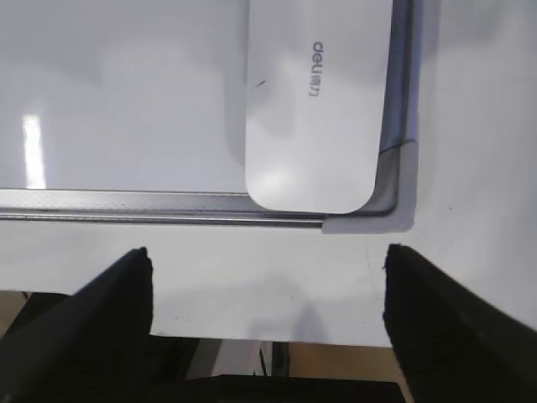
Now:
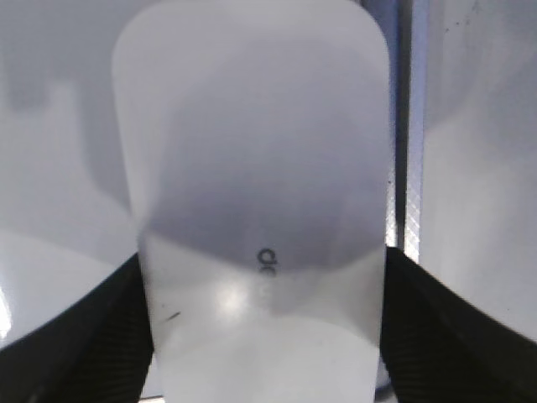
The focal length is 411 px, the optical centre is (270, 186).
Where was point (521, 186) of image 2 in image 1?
[496, 81]
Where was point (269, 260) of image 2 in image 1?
[319, 49]
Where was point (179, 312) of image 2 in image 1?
[265, 81]
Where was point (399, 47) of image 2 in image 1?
out of view
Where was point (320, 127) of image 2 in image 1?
out of view
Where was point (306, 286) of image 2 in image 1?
[337, 72]
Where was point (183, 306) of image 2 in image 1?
[267, 77]
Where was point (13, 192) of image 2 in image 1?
[174, 36]
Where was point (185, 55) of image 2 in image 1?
out of view
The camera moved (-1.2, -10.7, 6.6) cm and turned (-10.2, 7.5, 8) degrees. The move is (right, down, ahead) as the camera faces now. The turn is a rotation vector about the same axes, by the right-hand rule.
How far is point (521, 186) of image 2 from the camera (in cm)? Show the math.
Same point in image 1: (496, 81)
Lens distortion: small
Corrected for the turn = (496, 81) rotated by (10.2, -7.5, -8) degrees = (421, -20)
Disparity in y = -20 - 186 = -206 px
Pixels from centre = -20 - 186 = -206 px
Depth = (focal length * move down - pixels from centre * move ahead) / disparity = (411 * (-10.7) - (-206) * 6.6) / (-206) = (-4397.7 - (-1359.6)) / (-206) = -3038.1 / (-206) = 14.7 cm
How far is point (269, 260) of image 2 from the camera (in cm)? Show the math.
Same point in image 1: (319, 49)
Lens distortion: small
Corrected for the turn = (319, 49) rotated by (10.2, -7.5, -8) degrees = (240, -40)
Disparity in y = -40 - 260 = -300 px
Pixels from centre = -40 - 186 = -226 px
Depth = (focal length * move down - pixels from centre * move ahead) / disparity = (411 * (-10.7) - (-226) * 6.6) / (-300) = (-4397.7 - (-1491.6)) / (-300) = -2906.1 / (-300) = 9.7 cm
